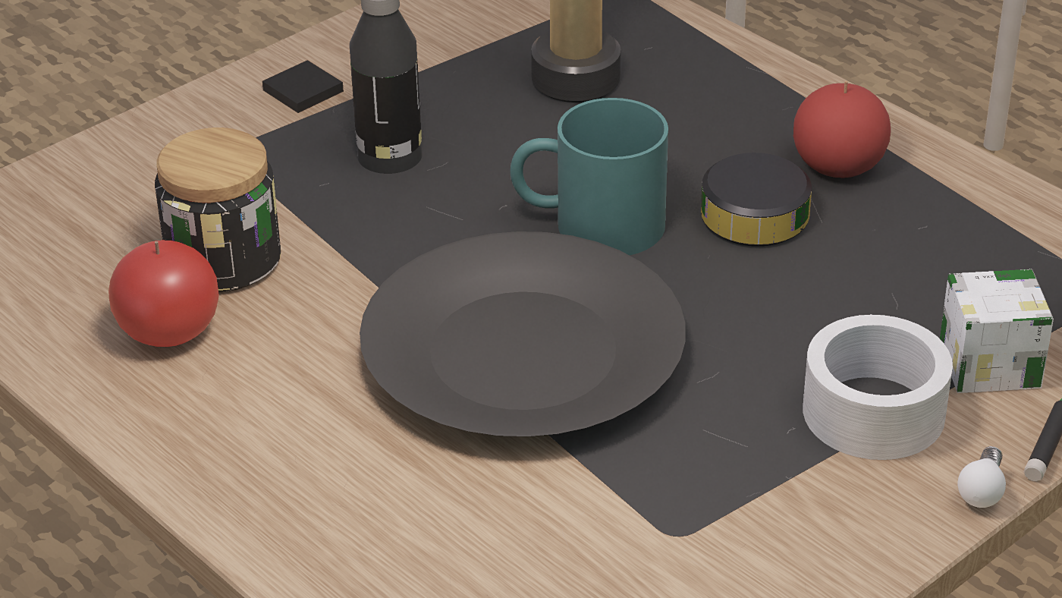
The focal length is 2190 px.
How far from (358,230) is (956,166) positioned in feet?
1.595

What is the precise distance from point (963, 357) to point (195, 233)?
563mm

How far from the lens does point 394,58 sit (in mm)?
1707

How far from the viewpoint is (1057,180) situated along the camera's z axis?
9.990ft

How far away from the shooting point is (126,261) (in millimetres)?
1572

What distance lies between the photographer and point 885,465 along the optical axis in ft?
4.890

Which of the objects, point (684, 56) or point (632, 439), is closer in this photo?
point (632, 439)

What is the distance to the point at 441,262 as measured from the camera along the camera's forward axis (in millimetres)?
1645

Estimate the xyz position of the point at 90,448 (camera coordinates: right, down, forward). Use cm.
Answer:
(-30.5, 10.3, 151.5)

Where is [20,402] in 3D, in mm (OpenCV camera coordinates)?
(-364, 74, 1558)

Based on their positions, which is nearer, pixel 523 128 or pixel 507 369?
pixel 507 369

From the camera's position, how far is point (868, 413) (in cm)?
147.2

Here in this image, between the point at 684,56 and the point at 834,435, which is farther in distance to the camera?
the point at 684,56

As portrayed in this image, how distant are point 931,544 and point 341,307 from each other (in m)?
0.478

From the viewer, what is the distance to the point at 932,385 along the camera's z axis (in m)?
1.481

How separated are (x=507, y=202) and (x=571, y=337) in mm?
183

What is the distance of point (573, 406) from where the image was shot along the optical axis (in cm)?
153.1

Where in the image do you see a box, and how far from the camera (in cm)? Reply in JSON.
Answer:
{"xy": [996, 330], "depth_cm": 151.4}
